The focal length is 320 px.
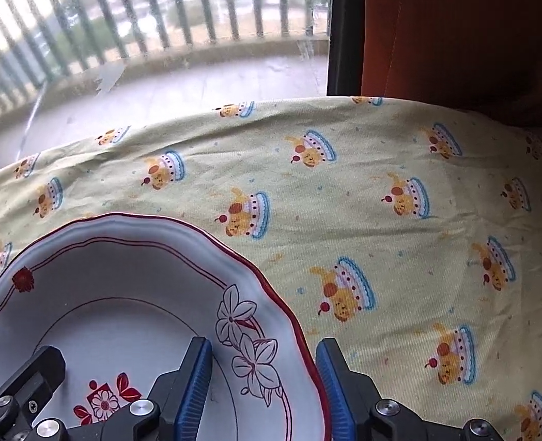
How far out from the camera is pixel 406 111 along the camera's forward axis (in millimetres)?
259

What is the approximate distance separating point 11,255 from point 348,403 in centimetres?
29.1

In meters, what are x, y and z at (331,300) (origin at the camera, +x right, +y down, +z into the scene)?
(0.037, 0.047, 0.183)

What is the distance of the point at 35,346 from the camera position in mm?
118

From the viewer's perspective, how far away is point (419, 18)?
0.218 metres

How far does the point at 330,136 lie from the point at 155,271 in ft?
0.603

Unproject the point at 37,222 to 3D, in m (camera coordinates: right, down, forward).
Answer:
(-0.207, -0.006, 0.229)

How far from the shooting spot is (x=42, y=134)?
1.428 m

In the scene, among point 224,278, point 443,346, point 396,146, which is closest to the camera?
point 224,278

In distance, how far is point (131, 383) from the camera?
0.115 metres

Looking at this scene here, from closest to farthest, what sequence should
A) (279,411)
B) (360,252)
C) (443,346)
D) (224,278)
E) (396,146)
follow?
(279,411), (224,278), (443,346), (360,252), (396,146)

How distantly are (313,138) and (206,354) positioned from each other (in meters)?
0.197

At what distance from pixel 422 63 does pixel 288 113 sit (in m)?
0.144

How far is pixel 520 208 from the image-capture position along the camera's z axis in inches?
8.29

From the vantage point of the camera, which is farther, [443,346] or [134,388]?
[443,346]

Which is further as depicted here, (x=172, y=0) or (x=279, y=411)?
(x=172, y=0)

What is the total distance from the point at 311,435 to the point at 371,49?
329 mm

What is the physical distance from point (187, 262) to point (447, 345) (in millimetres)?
156

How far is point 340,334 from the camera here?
0.171 metres

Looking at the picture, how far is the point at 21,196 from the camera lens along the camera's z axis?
0.245 m

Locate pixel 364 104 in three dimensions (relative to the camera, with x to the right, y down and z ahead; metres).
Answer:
(0.083, -0.106, 0.265)

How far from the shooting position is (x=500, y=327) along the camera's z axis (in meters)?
0.161

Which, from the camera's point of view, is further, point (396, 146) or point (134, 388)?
point (396, 146)
